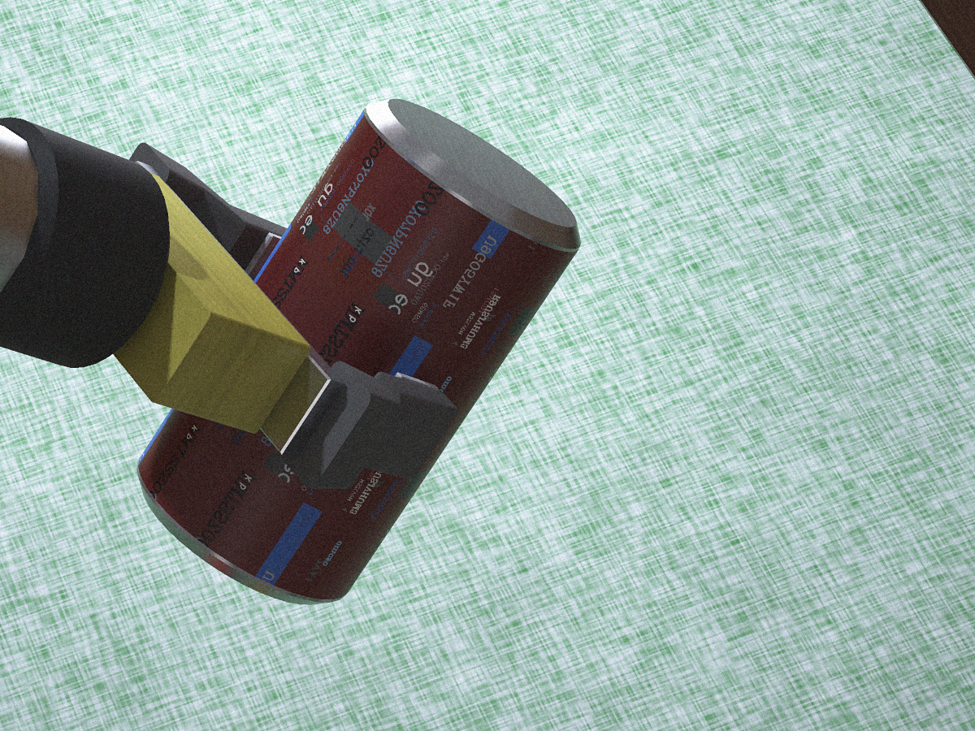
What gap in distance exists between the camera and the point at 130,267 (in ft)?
2.289

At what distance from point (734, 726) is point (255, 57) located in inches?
15.10

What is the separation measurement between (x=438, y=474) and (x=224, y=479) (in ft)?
1.337

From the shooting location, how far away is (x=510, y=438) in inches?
46.49

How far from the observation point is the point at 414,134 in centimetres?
75.3

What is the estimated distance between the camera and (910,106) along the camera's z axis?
4.221 feet

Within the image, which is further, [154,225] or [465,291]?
[465,291]

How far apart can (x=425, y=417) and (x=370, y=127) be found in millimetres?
75

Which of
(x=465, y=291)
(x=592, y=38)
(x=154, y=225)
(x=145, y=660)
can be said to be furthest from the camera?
(x=592, y=38)

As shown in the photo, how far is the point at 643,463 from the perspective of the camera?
3.852 ft

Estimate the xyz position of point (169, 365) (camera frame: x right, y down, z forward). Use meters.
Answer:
(-0.074, 0.000, 0.700)

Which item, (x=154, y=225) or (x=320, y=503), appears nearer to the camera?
(x=154, y=225)

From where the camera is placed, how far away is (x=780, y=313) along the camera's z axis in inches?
47.99

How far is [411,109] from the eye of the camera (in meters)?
0.779

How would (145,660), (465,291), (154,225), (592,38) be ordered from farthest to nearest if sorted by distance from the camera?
1. (592,38)
2. (145,660)
3. (465,291)
4. (154,225)

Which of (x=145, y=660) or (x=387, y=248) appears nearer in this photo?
(x=387, y=248)

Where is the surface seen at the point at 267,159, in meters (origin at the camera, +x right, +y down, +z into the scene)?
(-0.093, -0.087, 1.267)

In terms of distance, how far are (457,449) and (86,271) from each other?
0.498 metres

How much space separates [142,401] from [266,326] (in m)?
0.488

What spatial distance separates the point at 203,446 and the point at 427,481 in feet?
1.321

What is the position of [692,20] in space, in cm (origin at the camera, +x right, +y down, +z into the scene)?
(9.0, -15.1, 131.6)

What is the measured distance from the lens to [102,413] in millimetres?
1187

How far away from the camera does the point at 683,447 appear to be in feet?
3.866
